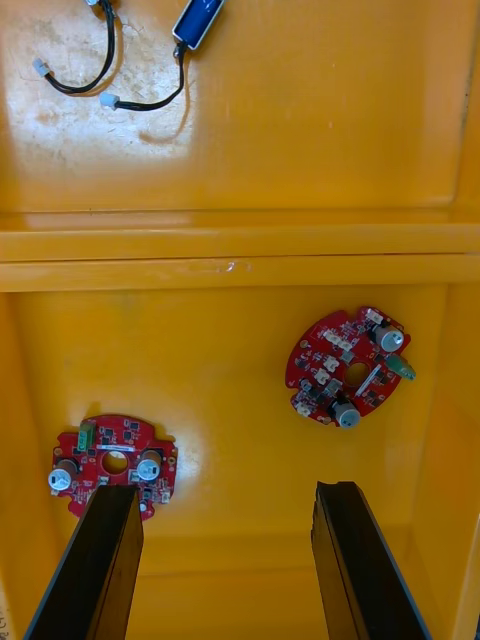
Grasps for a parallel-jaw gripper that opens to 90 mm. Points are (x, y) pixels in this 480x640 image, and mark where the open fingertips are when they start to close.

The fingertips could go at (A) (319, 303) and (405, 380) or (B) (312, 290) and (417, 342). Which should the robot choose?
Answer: A

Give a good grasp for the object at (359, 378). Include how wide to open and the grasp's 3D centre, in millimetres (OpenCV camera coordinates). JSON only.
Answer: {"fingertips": [[308, 315], [402, 382]], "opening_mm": 90, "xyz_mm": [89, 28, 276]}

